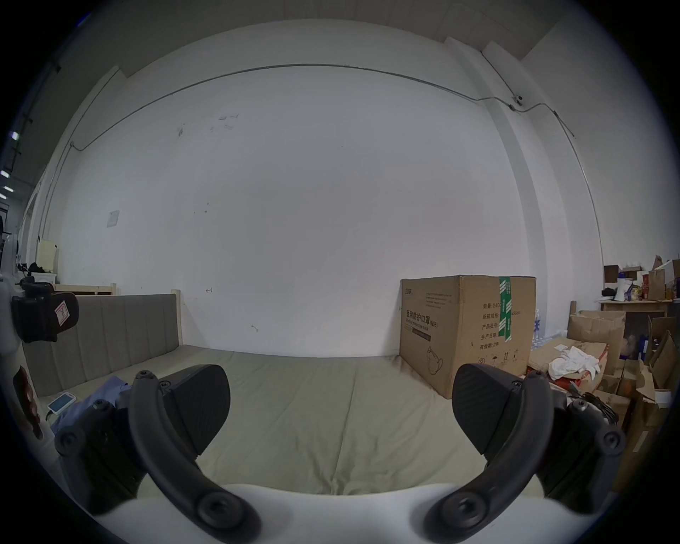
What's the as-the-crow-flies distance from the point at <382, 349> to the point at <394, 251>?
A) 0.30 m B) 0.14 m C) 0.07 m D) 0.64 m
D
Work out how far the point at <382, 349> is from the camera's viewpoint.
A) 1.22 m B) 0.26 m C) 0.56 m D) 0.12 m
A
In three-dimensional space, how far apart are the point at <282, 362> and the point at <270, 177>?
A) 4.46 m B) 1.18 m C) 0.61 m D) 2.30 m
B
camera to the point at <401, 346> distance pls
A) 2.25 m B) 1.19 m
B
